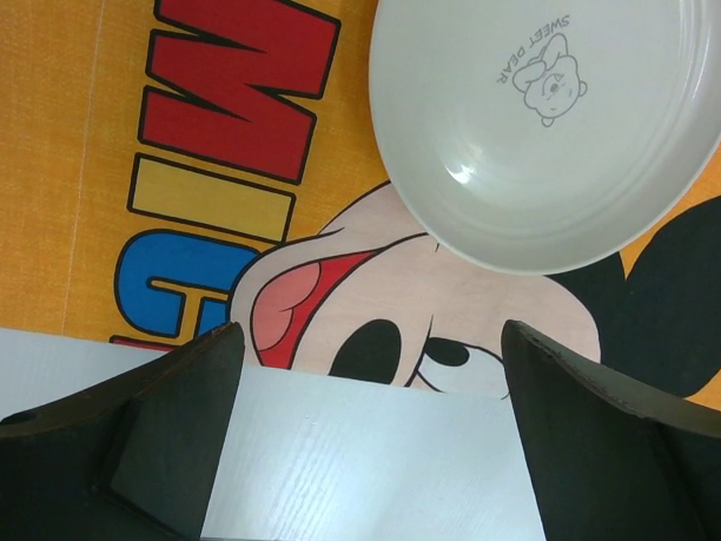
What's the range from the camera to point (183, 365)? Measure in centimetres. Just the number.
10.4
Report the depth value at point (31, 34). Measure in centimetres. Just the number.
18.1
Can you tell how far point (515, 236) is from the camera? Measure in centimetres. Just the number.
25.2
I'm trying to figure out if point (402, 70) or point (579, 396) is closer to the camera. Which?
point (579, 396)
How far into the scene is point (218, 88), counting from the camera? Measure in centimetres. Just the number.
20.2
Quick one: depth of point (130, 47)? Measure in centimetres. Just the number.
18.9
